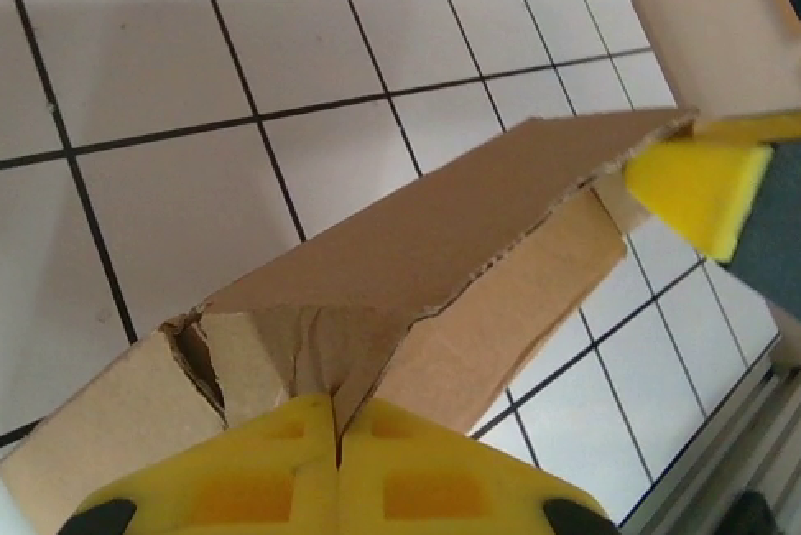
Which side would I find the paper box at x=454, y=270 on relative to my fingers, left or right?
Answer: right
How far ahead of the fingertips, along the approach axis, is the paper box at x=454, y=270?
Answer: 16 mm
